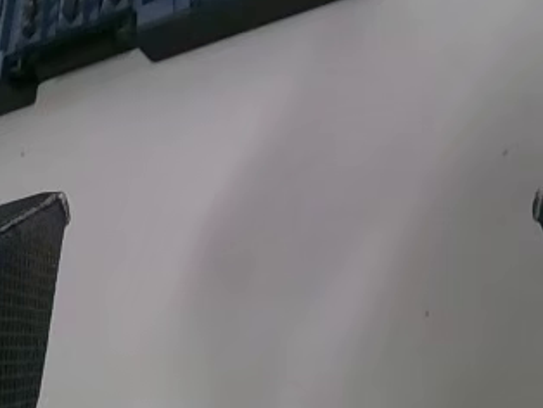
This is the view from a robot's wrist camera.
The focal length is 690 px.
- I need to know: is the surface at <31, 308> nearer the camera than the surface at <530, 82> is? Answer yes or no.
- yes
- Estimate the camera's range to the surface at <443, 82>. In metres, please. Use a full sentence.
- Relative to the camera, the surface at <443, 82> sits at a depth of 0.171m.
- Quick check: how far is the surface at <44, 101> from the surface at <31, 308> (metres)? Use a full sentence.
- As the crow flies, the surface at <44, 101> to the surface at <31, 308> is 0.155m.
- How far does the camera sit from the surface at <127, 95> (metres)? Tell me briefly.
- The surface at <127, 95> sits 0.211m from the camera.
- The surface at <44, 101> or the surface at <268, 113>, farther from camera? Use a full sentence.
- Of the surface at <44, 101> and the surface at <268, 113>, the one sitting further away is the surface at <44, 101>.
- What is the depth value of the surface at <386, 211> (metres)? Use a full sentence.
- The image puts the surface at <386, 211> at a depth of 0.159m.
